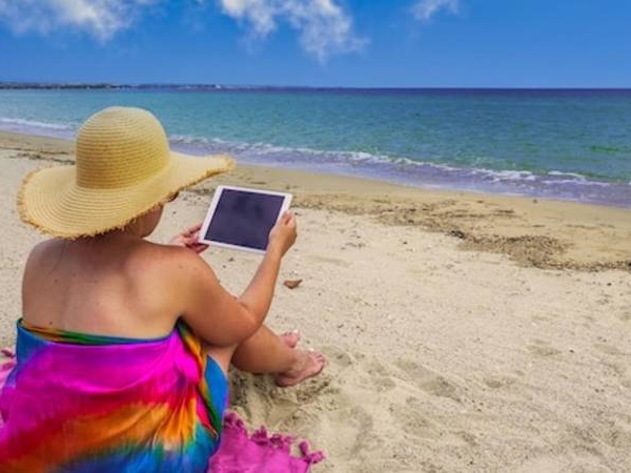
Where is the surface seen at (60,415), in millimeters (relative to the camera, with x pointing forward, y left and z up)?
(1967, 729, -512)

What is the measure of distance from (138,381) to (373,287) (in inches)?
119

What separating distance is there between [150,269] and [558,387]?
221cm

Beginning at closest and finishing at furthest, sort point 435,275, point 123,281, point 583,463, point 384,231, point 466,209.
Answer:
1. point 123,281
2. point 583,463
3. point 435,275
4. point 384,231
5. point 466,209

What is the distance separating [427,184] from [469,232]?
4.62 meters

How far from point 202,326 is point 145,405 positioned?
305 mm

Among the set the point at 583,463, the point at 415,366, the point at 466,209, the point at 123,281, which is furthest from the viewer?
the point at 466,209

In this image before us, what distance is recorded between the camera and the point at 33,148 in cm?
1499

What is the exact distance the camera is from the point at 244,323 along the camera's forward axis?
89.5 inches

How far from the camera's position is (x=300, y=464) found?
2.60 m

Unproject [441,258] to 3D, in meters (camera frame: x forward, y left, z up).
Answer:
(5.73, -1.03, -0.18)

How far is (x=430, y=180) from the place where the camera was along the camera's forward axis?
39.0 feet

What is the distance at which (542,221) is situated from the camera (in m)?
7.64

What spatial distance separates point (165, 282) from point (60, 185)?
0.47 metres

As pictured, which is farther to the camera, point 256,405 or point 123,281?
point 256,405

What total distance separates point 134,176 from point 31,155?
11968 mm

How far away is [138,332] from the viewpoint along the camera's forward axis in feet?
6.42

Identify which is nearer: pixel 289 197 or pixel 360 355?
pixel 289 197

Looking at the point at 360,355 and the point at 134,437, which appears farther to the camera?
the point at 360,355

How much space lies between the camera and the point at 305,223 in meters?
6.93

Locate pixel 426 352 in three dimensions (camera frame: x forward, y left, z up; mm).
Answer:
(3711, -590, -618)

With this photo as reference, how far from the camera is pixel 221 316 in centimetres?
219

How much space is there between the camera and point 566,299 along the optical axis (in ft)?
15.3
